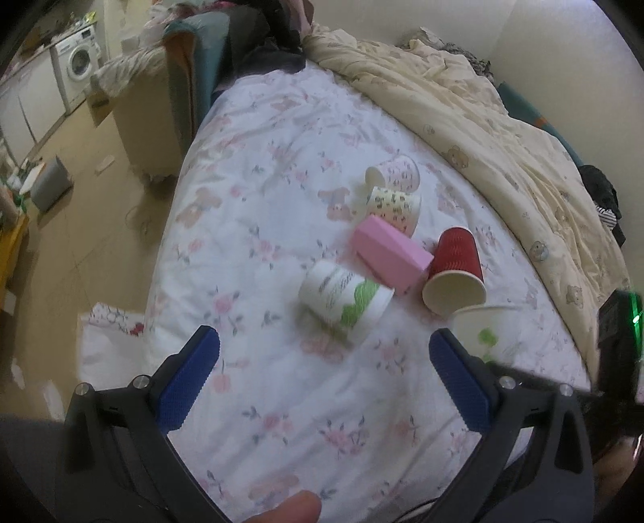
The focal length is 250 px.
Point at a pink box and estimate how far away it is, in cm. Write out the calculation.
Location: (397, 260)
Edge pixels: (355, 230), (420, 278)
Span in the image = sqrt((420 - 355)^2 + (278 - 230)^2) = 81 px
True span: about 9.8 cm
Distance = focal length * true span / span in the image = 250 * 9.8 / 81 = 30.2 cm
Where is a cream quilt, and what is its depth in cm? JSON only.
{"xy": [515, 164], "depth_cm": 50.4}
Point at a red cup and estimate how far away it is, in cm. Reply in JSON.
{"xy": [455, 285], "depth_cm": 27.1}
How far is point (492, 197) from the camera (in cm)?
44.8
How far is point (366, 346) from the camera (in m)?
0.272
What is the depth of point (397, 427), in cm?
22.5
